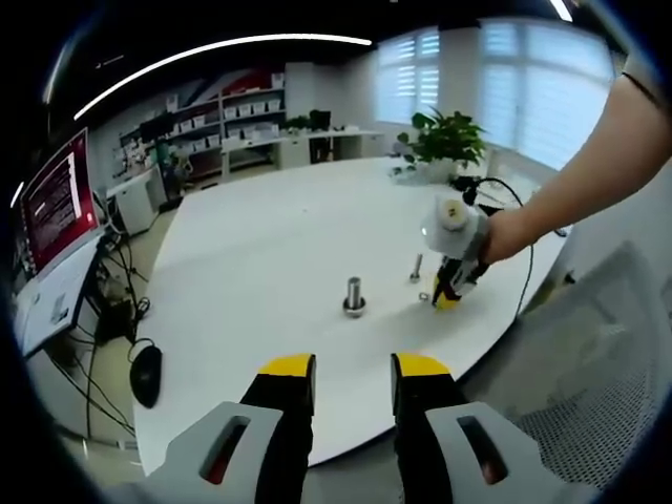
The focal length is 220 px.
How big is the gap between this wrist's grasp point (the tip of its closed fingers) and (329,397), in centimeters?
17.2

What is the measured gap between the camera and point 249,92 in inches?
133.31

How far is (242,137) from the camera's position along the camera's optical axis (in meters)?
3.823

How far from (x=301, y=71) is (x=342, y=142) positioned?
2413mm

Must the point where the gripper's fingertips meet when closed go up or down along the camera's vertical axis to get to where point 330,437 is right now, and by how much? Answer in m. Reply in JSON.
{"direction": "down", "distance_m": 0.159}

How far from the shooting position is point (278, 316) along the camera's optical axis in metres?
0.341

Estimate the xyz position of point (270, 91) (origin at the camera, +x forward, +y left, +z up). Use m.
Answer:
(3.573, 1.713, 3.528)

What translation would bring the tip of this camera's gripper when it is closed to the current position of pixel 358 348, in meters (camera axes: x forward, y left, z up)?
(0.175, -0.014, -0.080)

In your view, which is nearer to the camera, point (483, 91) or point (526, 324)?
point (526, 324)

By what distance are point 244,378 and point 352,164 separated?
115.3 centimetres

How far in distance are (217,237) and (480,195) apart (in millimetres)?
1013

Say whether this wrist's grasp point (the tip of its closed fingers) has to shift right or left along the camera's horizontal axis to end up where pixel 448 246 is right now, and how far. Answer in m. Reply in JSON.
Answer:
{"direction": "right", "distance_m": 0.120}

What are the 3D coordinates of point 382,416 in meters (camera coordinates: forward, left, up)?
(0.217, -0.039, -0.193)

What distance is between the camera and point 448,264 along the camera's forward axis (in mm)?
318

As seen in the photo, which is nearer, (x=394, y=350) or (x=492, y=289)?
(x=394, y=350)

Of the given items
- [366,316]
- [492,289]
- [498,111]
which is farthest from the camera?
[498,111]

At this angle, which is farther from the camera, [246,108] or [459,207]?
[246,108]

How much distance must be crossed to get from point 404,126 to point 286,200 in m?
3.138

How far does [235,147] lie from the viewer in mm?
2214

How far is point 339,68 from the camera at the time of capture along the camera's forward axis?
3.785 meters

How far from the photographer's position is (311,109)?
4.142 meters

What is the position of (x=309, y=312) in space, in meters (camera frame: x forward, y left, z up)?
(0.351, 0.067, -0.090)

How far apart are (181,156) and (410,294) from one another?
15.621 ft

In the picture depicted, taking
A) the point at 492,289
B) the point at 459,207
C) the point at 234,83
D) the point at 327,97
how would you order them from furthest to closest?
the point at 327,97
the point at 234,83
the point at 492,289
the point at 459,207

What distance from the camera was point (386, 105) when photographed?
3166 millimetres

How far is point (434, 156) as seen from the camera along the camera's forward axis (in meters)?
0.856

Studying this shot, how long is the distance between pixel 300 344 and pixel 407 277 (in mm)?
236
